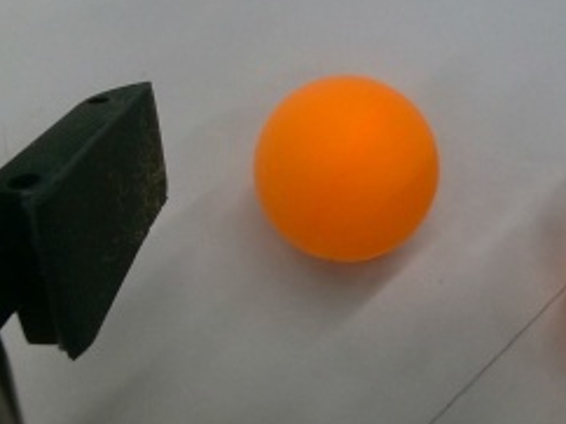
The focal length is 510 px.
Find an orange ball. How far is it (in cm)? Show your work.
Location: (347, 158)
Endpoints: (347, 78), (347, 261)
Size in the image = 261 - 78 = 183 px
True size ≈ 3.7 cm
Depth = focal length × true size / size in the image = 510 × 3.7 / 183 = 10.3 cm
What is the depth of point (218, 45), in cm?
14.1
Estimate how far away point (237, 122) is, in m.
0.133
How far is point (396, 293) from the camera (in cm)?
12.2
